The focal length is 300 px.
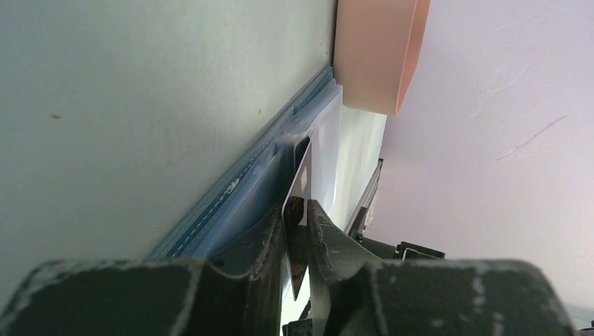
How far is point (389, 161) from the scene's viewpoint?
2.293 ft

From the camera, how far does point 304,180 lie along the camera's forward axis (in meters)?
0.144

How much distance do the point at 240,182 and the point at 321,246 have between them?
39 mm

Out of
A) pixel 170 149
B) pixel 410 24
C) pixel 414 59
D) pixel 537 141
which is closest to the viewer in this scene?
pixel 170 149

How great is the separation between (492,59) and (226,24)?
0.627m

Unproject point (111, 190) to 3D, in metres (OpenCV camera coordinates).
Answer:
(-0.040, 0.004, 0.064)

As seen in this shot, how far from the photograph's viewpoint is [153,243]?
8.0 centimetres

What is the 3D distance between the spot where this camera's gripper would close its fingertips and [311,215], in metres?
0.033

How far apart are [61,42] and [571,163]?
0.762 meters

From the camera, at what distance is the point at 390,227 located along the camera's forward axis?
0.756 meters

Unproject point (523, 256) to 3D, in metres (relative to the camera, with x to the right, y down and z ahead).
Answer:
(0.499, 0.194, 0.660)

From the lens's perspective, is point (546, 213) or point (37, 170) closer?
point (37, 170)

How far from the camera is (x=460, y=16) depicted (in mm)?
551

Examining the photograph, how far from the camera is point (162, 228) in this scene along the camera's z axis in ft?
0.268

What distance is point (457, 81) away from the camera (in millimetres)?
590

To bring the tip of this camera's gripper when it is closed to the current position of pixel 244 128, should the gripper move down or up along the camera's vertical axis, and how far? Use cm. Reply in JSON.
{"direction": "up", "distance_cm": 3.2}

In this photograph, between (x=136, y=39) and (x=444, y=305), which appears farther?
(x=136, y=39)

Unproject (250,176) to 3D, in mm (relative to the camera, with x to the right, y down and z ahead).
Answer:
(-18, 3, 112)

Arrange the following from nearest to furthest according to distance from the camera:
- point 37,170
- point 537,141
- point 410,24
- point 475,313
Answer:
point 475,313 → point 37,170 → point 410,24 → point 537,141

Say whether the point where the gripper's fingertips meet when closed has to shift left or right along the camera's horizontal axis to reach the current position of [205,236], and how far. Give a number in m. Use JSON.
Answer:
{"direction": "left", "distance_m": 0.027}

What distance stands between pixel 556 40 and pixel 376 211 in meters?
0.477

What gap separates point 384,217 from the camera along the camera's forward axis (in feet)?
2.468

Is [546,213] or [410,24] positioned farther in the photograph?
[546,213]

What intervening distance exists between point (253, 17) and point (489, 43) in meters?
0.608

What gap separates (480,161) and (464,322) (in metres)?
0.700

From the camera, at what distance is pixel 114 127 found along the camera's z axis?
6.2 cm

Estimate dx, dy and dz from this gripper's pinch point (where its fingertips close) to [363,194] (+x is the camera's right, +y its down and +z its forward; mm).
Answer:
(115, 27, 374)
